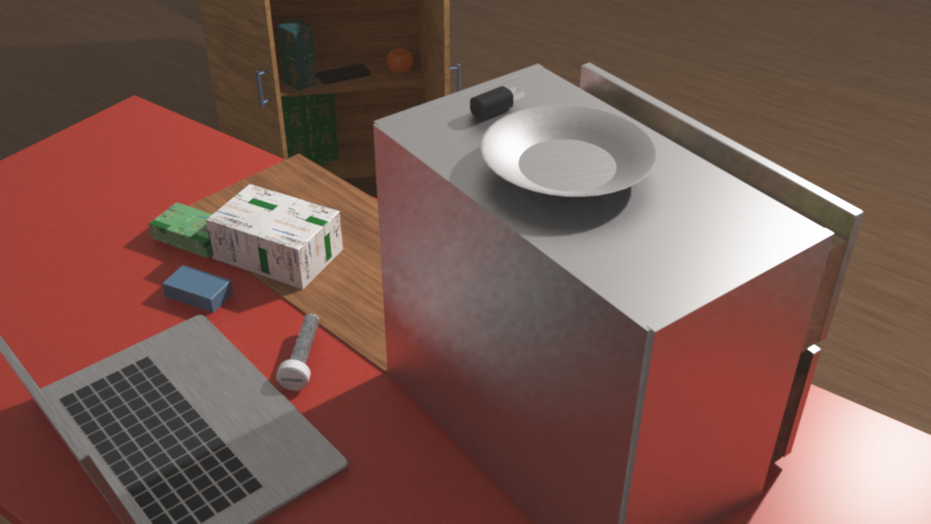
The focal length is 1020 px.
Let me know whether the plug located at <494, 101> is farther from the camera than 200 centimeters. (Y/N) N
Which is farther away in this picture, the laptop located at <185, 431> or the block located at <198, 288>? The block, it's more distant.
Say which is more distant from the camera: the surface at <918, 283> or the plate located at <569, 150>. The surface at <918, 283> sits farther back.
Which is farther out, the surface at <132, 418> or the surface at <403, 154>? The surface at <132, 418> is further.
Along the viewing direction, how far away is the surface at <574, 57>? About 393.5 centimeters.
Could you check if the surface at <761, 197> is closer to the camera than 200 centimeters? (Y/N) Y
Does the surface at <46, 6> lie farther from the camera than the surface at <772, 405>? (Y/N) Y
